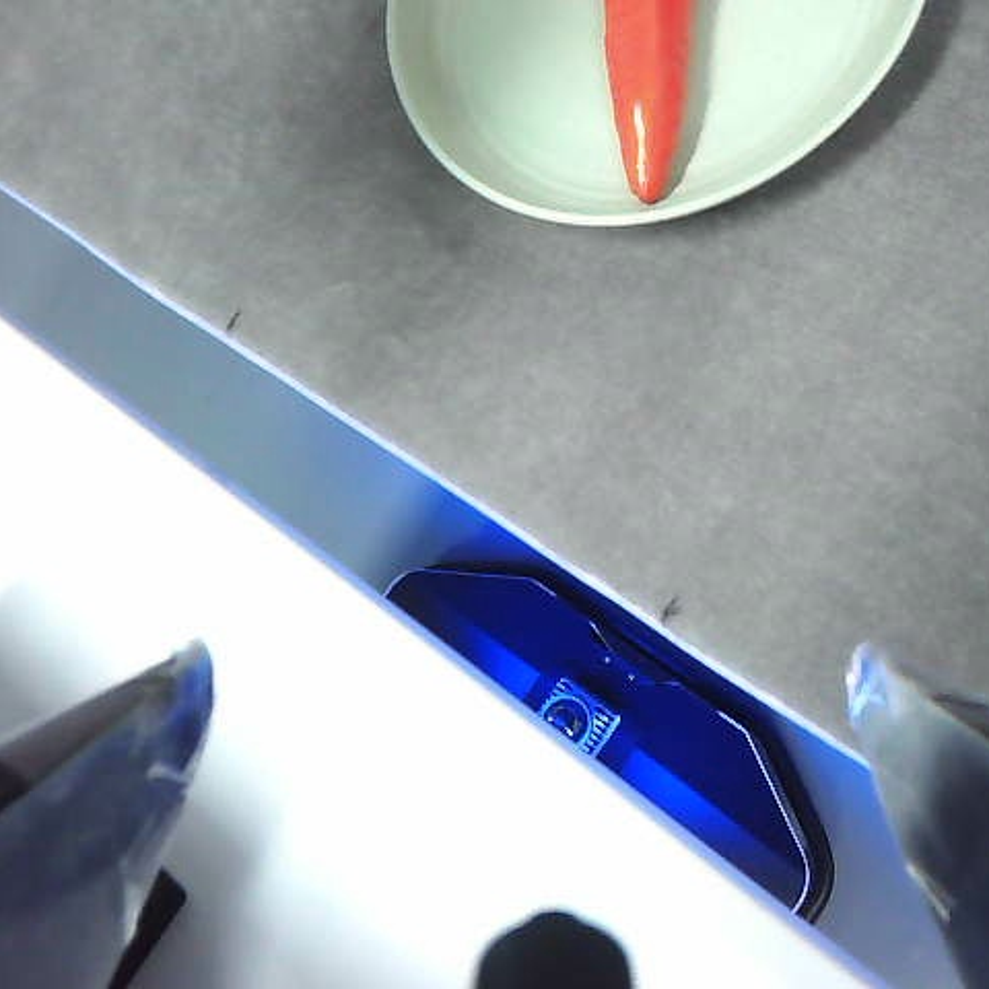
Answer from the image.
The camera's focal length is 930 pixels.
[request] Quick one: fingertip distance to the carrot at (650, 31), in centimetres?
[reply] 26.6
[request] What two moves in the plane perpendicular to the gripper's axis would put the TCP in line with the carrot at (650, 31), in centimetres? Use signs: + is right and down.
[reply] (3.9, -10.4)
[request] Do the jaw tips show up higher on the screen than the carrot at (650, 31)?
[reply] no
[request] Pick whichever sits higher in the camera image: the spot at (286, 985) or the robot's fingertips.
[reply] the robot's fingertips
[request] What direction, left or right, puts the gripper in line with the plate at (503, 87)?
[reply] left
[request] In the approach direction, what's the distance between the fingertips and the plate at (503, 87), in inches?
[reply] 11.4
